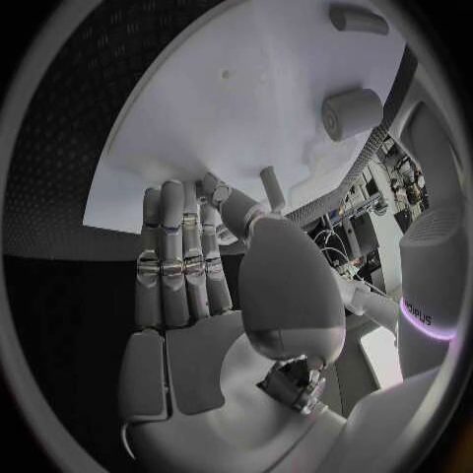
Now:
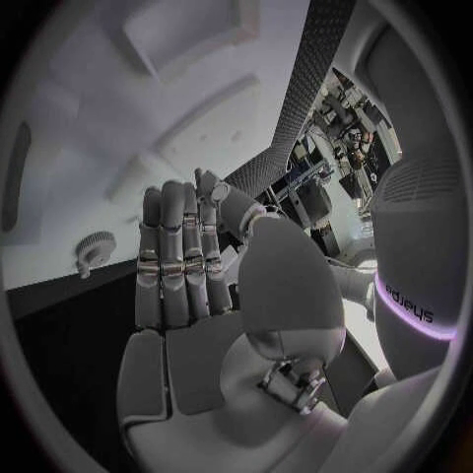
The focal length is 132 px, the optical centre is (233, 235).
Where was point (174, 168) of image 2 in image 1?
[290, 197]
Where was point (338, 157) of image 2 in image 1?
[394, 189]
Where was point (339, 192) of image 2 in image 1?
[392, 227]
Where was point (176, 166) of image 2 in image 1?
[291, 197]
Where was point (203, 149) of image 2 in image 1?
[306, 191]
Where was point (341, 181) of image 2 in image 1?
[396, 216]
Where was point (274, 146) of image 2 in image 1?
[339, 187]
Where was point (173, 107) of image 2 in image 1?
[306, 175]
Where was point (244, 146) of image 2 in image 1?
[323, 189]
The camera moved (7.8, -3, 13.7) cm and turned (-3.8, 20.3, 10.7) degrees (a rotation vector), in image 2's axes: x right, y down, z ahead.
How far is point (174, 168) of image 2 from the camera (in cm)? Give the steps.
Match in image 1: (290, 197)
Lens distortion: too large to triangulate
Depth ≈ 14.0 cm
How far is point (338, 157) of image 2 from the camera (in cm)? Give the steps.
Match in image 1: (394, 189)
Lens distortion: too large to triangulate
Depth ≈ 174.7 cm
